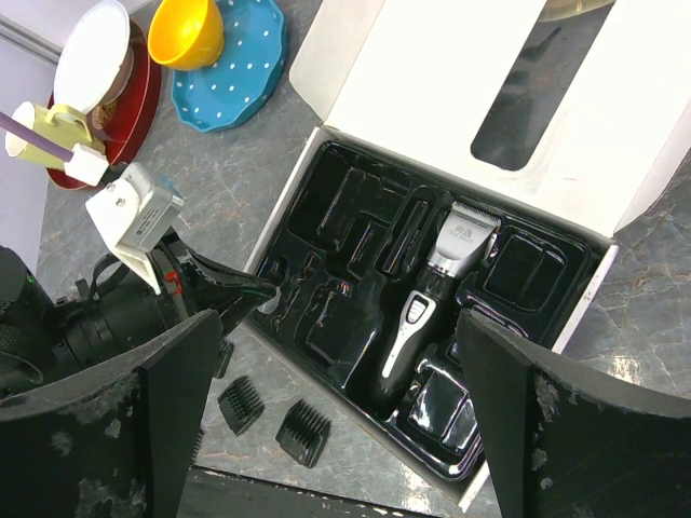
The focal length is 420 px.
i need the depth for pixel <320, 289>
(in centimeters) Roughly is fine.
38 centimeters from the camera.
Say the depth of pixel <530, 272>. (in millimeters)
The camera is 310 millimeters from pixel <530, 272>.
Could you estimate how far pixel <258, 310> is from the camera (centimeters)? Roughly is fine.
Maybe 41 centimeters.
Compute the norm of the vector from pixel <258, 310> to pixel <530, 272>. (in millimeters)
~245 millimeters
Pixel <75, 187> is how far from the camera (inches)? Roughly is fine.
Depth: 27 inches.
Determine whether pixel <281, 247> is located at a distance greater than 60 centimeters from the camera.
No
